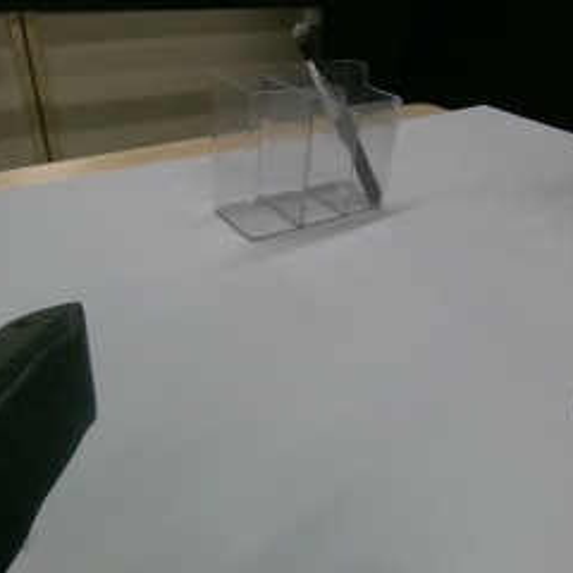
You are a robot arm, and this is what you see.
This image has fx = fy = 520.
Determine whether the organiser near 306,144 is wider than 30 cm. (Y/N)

N

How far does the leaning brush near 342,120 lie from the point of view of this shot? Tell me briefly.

Its depth is about 34.6 cm.

